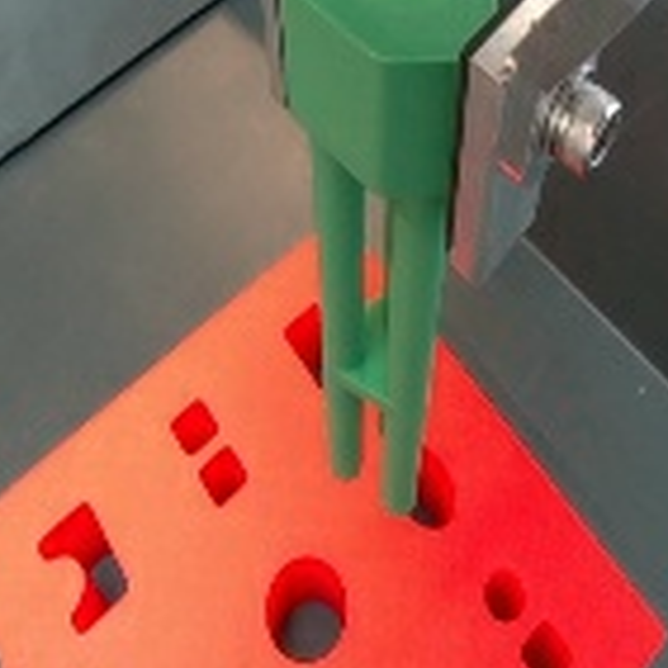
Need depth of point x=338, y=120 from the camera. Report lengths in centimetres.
13.0 centimeters
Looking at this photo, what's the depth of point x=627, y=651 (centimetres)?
31.8 centimeters
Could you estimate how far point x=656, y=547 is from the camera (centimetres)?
38.6 centimeters
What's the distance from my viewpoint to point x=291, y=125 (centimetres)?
50.6 centimeters
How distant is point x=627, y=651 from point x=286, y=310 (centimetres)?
20.1 centimeters
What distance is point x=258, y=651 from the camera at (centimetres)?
32.0 centimeters
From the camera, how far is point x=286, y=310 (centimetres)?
38.7 centimeters
